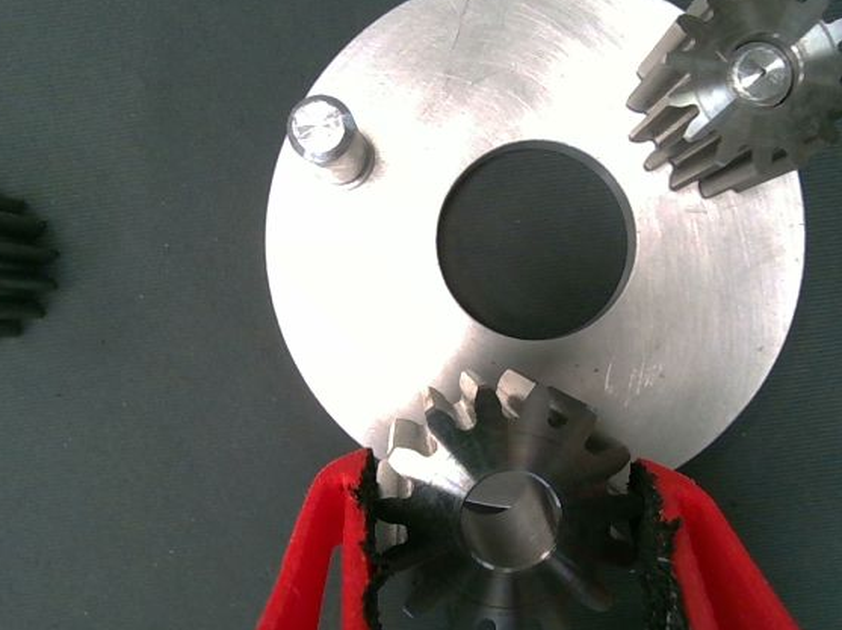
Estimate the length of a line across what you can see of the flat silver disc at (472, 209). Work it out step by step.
Actual span ≈ 13.4 cm
Edge pixels: (269, 199), (804, 227)
Apparent span = sqrt((804 - 269)^2 + (227 - 199)^2) = 536 px
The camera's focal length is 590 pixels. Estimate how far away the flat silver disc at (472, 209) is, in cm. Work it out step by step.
Depth = focal length * actual span / apparent span = 590 * 13.4 / 536 = 14.8 cm
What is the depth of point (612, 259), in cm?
15.3
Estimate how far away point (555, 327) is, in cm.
15.3
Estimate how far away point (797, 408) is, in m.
0.15
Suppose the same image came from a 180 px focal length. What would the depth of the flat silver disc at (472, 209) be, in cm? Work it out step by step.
Depth = focal length * actual span / apparent span = 180 * 13.4 / 536 = 4.5 cm
